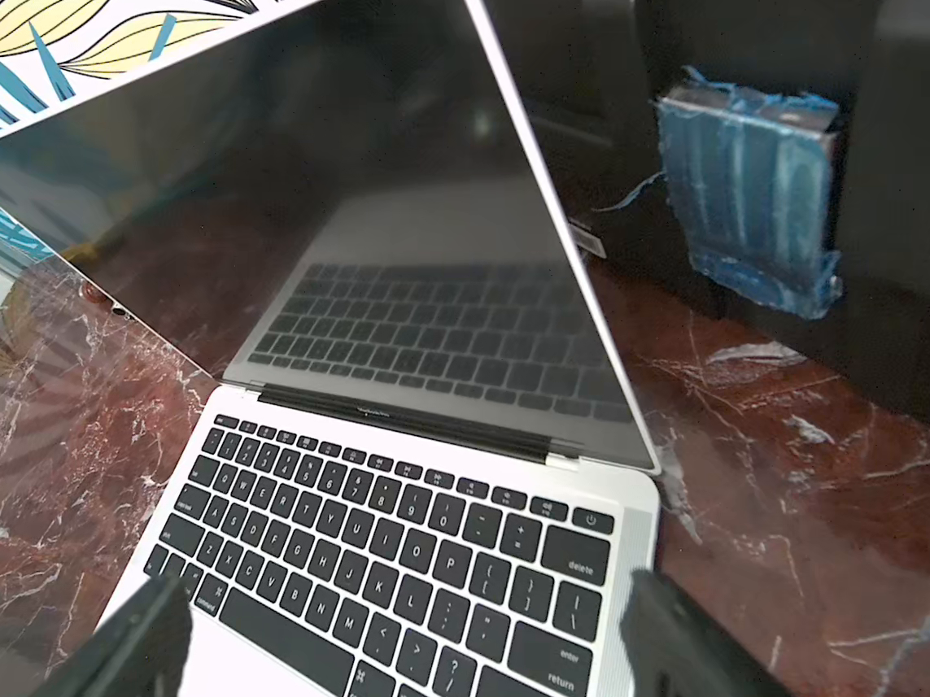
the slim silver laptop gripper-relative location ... left 3.4 centimetres, up 3.6 centimetres, forward 10.4 centimetres
